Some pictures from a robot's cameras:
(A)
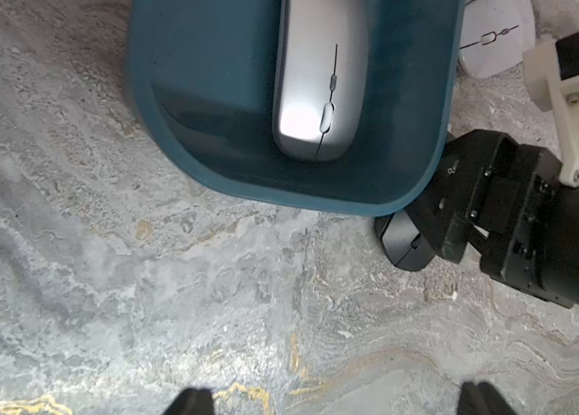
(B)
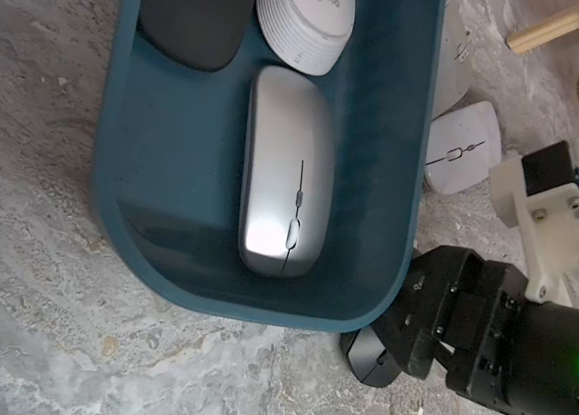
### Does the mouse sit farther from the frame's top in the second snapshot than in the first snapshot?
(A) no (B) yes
B

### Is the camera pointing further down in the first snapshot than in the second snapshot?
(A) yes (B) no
A

